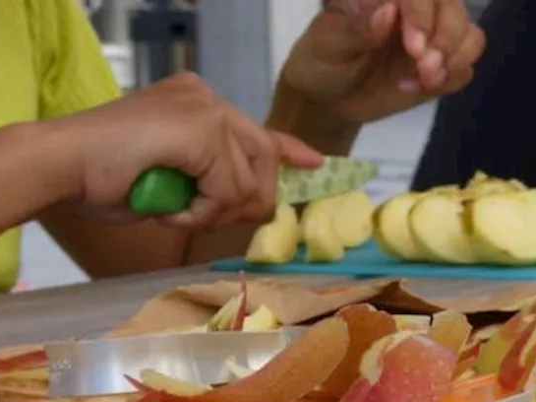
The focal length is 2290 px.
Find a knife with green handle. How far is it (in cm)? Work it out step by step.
Position in the image: (290, 185)
Edges: (129, 195), (376, 175)
Apparent size = √((376 - 129)² + (195 - 175)²) = 248 px
True size ≈ 13.6 cm
Distance = focal length · true size / apparent size = 2290 · 13.6 / 248 = 125.6 cm
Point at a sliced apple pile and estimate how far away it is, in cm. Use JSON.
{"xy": [479, 225], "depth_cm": 112.8}
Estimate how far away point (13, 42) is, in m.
1.402
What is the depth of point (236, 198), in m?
1.181
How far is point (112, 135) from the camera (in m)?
1.116
